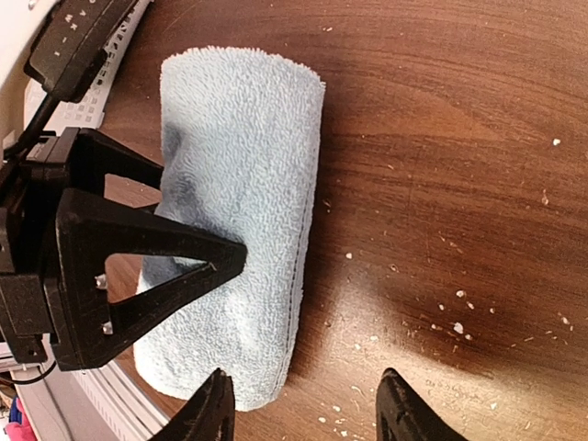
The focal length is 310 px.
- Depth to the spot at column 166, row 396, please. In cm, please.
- 22 centimeters
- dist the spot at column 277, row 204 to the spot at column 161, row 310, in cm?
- 6 centimeters
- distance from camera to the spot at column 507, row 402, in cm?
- 10 centimeters
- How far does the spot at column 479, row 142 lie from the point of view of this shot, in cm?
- 12 centimeters
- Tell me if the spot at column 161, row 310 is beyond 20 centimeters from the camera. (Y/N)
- N
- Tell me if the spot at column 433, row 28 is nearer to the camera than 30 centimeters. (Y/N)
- Y
